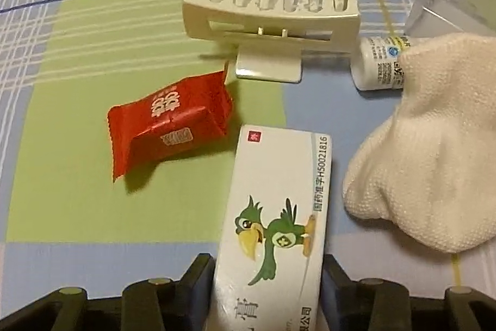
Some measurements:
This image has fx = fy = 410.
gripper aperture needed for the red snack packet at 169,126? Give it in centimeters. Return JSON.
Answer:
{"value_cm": 3.2}
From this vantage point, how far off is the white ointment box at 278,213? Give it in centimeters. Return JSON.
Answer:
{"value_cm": 14.8}
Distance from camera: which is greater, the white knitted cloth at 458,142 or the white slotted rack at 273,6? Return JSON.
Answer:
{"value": "white slotted rack"}
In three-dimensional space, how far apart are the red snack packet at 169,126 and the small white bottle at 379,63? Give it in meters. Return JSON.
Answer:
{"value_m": 0.102}
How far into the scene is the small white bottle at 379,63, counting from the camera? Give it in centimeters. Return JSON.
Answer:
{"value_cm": 18.6}
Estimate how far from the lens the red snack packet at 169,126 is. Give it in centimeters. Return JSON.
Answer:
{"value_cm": 16.9}
